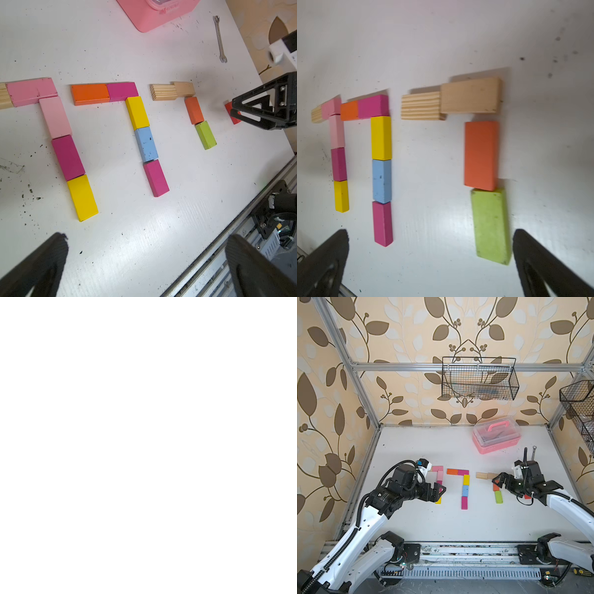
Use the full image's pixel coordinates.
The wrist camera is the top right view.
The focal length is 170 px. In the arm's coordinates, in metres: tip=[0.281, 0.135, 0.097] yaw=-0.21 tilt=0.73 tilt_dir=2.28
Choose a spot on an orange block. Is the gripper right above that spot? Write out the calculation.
Orange block: pixel (480, 154)
Going straight down, the gripper lands at: (478, 199)
Gap right in the image ≈ 0.001 m
Gap up in the image ≈ 0.041 m
Image right, in the arm's axes = (cos(yaw), sin(yaw)) = (cos(-0.21), sin(-0.21)) = (0.978, -0.208)
Image up, in the arm's axes = (-sin(yaw), cos(yaw)) = (0.208, 0.978)
Move = gap right × image right + gap up × image up = 0.001 × (0.978, -0.208) + 0.041 × (0.208, 0.978) = (0.010, 0.040) m
New position = tip + move = (0.281, 0.135) + (0.010, 0.040) = (0.291, 0.175) m
Length of the move = √(0.010² + 0.040²) = 0.041 m
Lined up (within 0.02 m)? 0.041 ≥ 0.02, so no
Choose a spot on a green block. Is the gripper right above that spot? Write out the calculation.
Green block: pixel (491, 223)
Going straight down, the gripper lands at: (478, 199)
Gap right in the image ≈ 0.012 m
Gap up in the image ≈ -0.019 m
Image right, in the arm's axes = (cos(yaw), sin(yaw)) = (cos(-0.21), sin(-0.21)) = (0.978, -0.208)
Image up, in the arm's axes = (-sin(yaw), cos(yaw)) = (0.208, 0.978)
Move = gap right × image right + gap up × image up = 0.012 × (0.978, -0.208) + (-0.019) × (0.208, 0.978) = (0.008, -0.021) m
New position = tip + move = (0.281, 0.135) + (0.008, -0.021) = (0.289, 0.114) m
Length of the move = √(0.008² + (-0.021)²) = 0.022 m
Lined up (within 0.02 m)? 0.022 ≥ 0.02, so no
